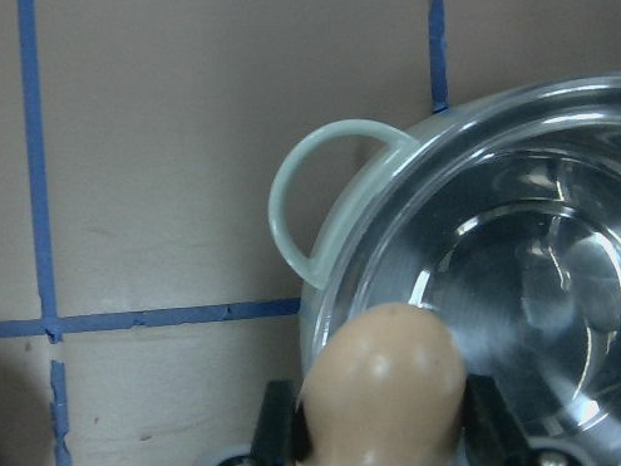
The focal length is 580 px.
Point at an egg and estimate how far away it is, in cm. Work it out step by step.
Position in the image: (382, 393)
Opposite edges: (299, 402), (460, 408)
Size in the image = √((460 - 299)² + (408 - 402)²) = 161 px
Real size ≈ 4.1 cm
Distance = focal length · real size / size in the image = 580 · 4.1 / 161 = 14.8 cm
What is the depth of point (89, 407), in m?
0.355
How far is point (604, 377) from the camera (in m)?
0.325
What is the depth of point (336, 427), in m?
0.140
